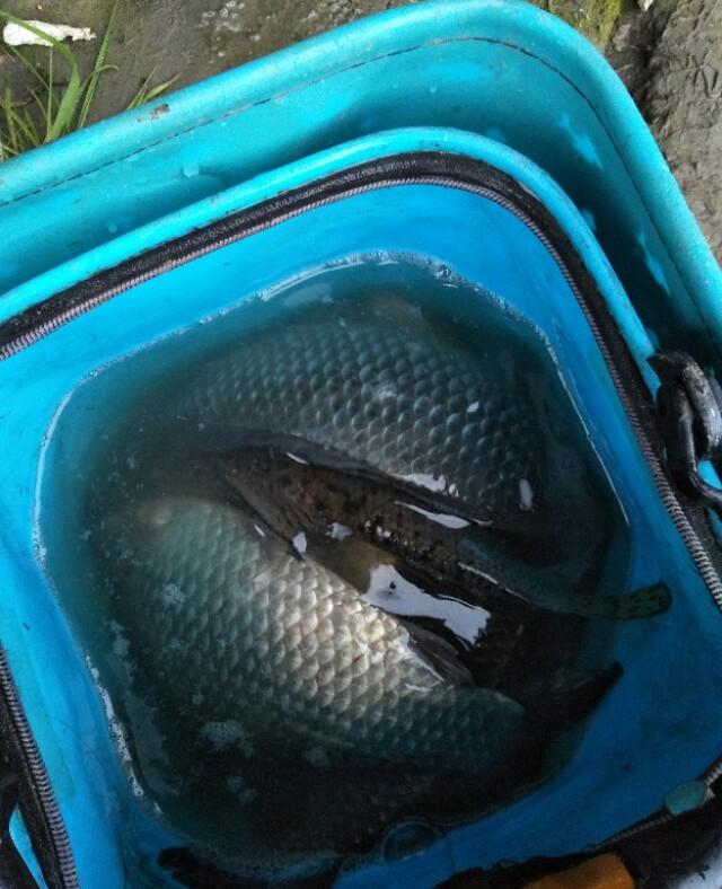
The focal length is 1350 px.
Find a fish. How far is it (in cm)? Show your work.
Location: (298, 693)
Endpoints: (95, 544), (496, 801)
Apparent size = sqrt((496 - 95)^2 + (801 - 544)^2) = 476 px
True size ≈ 21.0 cm
Distance = focal length * true size / apparent size = 1350 * 21.0 / 476 = 59.6 cm
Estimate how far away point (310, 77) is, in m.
0.525
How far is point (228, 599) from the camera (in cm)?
58.8
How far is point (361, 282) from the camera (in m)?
0.619
